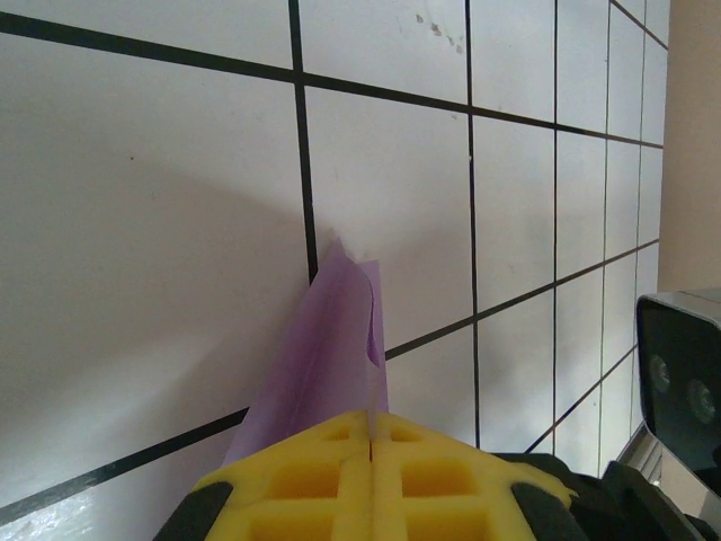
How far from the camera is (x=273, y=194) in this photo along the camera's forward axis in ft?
0.442

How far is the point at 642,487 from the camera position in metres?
0.136

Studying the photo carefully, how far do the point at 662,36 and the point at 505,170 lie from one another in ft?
1.197

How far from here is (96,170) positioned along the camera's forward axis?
101 millimetres

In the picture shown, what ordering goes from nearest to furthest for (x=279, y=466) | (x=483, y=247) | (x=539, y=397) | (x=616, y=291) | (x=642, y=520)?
(x=279, y=466) → (x=642, y=520) → (x=483, y=247) → (x=539, y=397) → (x=616, y=291)

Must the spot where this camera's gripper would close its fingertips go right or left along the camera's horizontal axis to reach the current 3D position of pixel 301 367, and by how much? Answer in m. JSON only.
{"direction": "left", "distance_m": 0.020}

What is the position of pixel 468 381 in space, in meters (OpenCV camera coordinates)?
(0.055, 0.054, 0.223)

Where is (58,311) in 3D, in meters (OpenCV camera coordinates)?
(-0.066, 0.008, 0.097)

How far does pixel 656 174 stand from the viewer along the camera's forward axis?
1.533ft

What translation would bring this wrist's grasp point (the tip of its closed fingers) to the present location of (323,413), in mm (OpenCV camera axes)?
(-13, 12, 54)

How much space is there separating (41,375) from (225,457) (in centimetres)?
5.5

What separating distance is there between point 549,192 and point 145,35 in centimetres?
24.0

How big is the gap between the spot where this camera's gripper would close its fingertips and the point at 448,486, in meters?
0.025

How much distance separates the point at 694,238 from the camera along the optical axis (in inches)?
20.22

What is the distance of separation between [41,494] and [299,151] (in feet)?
0.361

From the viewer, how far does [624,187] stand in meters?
0.389

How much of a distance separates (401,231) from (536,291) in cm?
13.5

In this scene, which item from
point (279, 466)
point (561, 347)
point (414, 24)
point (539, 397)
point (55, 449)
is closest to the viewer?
point (279, 466)

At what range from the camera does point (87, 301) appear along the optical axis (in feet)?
0.333

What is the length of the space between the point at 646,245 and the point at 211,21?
47.9 centimetres

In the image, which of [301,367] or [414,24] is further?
[414,24]

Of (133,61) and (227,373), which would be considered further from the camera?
(227,373)

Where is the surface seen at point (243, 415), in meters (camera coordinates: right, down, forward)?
(-0.034, 0.042, 0.133)

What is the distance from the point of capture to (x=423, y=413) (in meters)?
0.197

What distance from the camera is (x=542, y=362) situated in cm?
28.6

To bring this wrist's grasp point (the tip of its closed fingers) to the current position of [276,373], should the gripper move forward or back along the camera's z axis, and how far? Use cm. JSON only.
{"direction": "forward", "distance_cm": 4.6}

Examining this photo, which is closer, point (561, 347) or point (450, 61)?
point (450, 61)
